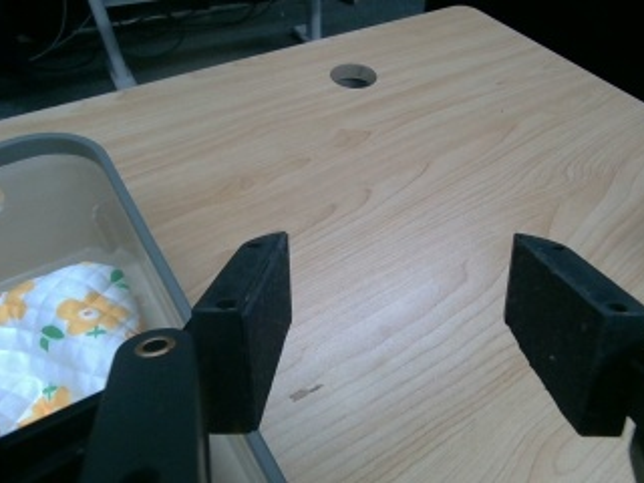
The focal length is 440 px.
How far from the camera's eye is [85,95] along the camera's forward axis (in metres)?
1.531

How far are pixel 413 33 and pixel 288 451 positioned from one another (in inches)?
19.11

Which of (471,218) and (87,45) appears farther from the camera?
(87,45)

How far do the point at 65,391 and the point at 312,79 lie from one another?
0.354 metres

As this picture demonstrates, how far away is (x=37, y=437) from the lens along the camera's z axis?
0.064 m

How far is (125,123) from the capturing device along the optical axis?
397mm

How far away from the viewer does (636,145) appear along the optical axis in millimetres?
396

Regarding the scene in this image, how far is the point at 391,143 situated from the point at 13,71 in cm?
140.0

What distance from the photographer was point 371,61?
0.480 metres

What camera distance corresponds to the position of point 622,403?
2.73 inches

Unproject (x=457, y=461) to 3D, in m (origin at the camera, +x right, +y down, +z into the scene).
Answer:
(0.071, 0.116, 0.223)

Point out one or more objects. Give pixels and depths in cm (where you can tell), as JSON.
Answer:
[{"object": "cloth", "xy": [33, 337], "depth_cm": 22.7}, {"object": "bin", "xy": [123, 206]}]

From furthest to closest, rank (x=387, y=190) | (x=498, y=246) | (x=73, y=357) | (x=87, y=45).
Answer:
(x=87, y=45), (x=387, y=190), (x=498, y=246), (x=73, y=357)

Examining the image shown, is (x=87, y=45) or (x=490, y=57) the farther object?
(x=87, y=45)

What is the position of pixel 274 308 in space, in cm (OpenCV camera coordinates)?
(-0.9, 1.4, 9.1)

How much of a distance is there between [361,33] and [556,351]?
516 millimetres

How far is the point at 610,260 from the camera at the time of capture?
307 mm

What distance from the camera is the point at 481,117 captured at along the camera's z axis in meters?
0.417
